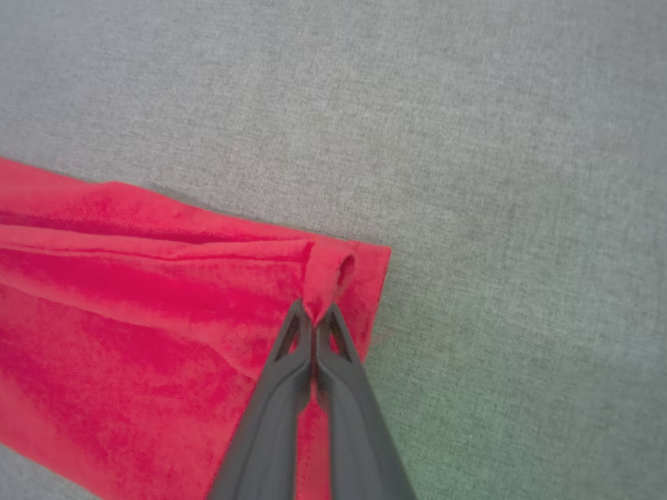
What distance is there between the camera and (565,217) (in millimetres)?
144

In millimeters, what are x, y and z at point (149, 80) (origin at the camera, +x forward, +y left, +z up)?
(181, 102, 94)

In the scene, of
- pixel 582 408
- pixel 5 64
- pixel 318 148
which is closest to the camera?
pixel 582 408

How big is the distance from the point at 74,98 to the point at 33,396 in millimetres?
161

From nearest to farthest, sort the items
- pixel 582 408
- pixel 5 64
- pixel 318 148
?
pixel 582 408 → pixel 318 148 → pixel 5 64

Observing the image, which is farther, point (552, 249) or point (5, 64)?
point (5, 64)

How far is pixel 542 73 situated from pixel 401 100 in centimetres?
6.7

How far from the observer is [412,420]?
0.430 ft

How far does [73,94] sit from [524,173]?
243 mm

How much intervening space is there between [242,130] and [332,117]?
4.5 centimetres

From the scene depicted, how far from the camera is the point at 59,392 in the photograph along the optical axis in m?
0.138

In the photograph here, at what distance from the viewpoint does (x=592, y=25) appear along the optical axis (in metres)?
0.172

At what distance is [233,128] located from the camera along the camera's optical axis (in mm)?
167

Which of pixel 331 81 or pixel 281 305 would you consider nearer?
pixel 281 305

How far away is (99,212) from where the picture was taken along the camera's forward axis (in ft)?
0.484

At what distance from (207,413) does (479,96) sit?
182 millimetres

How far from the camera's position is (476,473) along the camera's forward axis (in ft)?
0.409

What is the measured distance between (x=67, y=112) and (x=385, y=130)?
181mm

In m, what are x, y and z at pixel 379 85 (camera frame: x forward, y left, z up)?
(0.167, -0.022, 0.080)

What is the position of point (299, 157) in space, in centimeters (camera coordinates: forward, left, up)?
(16.0, 1.6, 4.3)

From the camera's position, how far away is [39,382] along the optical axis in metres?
0.139

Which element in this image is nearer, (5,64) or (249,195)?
(249,195)

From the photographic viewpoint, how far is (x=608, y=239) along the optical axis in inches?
5.54
